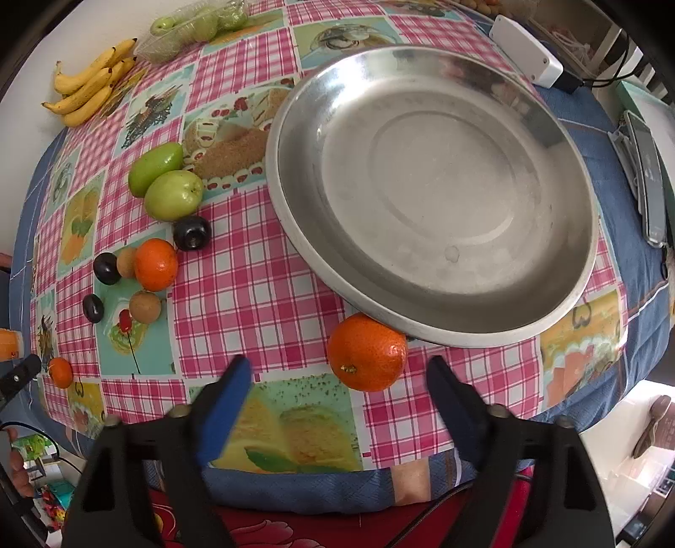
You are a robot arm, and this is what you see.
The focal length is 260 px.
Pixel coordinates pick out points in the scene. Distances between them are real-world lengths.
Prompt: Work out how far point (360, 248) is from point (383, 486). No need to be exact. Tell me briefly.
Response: My estimate is 16 cm.

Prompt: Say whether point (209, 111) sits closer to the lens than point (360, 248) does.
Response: No.

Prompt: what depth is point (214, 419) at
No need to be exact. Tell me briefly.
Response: It's about 7 cm away.

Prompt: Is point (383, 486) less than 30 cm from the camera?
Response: Yes.

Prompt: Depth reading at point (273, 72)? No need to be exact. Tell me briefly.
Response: About 18 cm from the camera.

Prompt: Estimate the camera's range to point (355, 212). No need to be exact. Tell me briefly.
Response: That's 16 cm.

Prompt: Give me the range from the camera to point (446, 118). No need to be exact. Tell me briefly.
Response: Looks like 16 cm.

